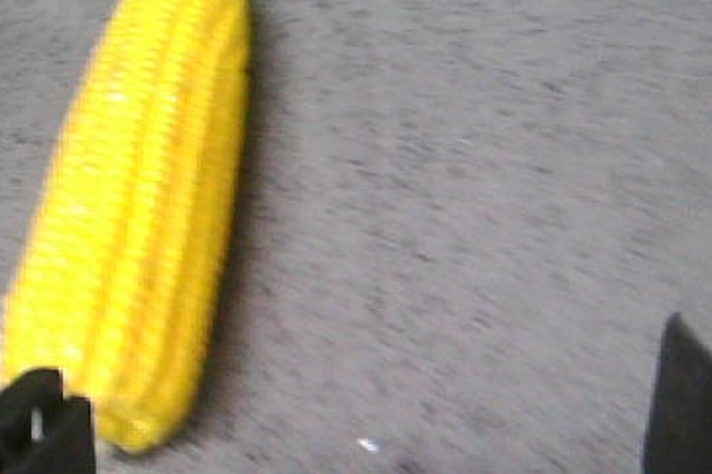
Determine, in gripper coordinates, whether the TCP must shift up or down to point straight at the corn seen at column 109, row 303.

Down.

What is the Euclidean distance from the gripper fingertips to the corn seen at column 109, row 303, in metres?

About 0.131m.

